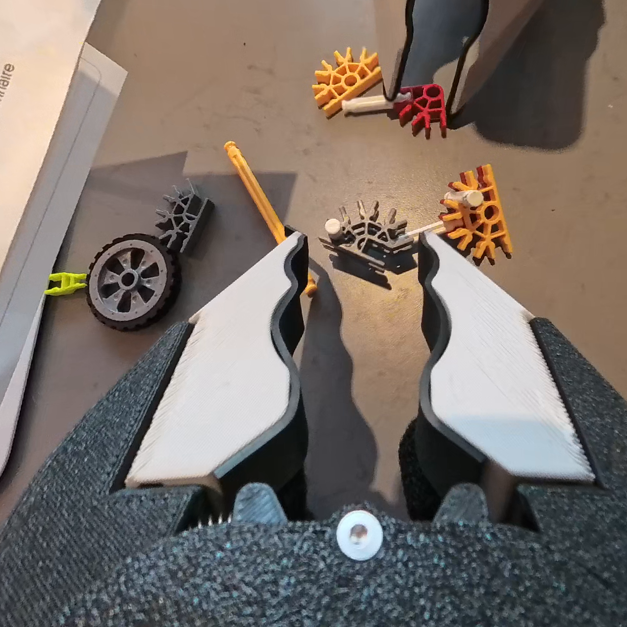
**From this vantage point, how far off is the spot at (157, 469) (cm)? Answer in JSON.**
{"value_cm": 6.9}

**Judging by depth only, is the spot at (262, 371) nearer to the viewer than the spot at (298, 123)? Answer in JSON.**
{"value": true}

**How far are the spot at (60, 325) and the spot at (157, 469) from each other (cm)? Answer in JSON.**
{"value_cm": 17.2}

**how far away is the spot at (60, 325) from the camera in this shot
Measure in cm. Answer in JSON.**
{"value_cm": 21.2}

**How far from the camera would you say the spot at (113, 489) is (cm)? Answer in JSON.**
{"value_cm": 6.8}

